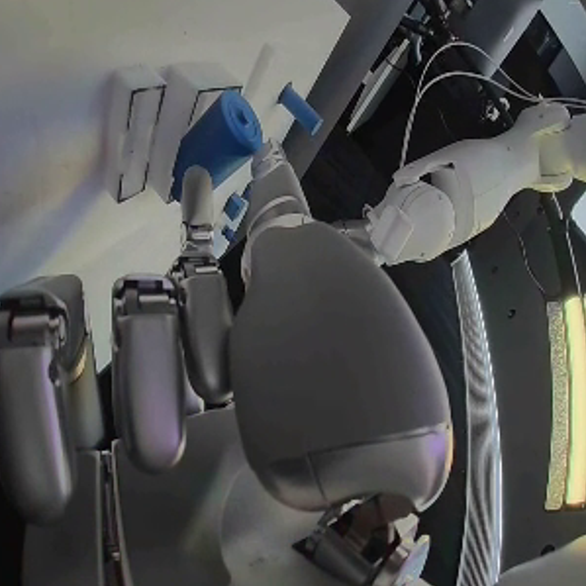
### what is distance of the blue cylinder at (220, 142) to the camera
approx. 4.7 inches

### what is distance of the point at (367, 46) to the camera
approx. 15.1 inches

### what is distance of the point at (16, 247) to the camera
approx. 3.0 inches

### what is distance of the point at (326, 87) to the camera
approx. 13.6 inches

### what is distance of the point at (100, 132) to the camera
approx. 3.4 inches

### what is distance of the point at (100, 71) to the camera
approx. 2.6 inches

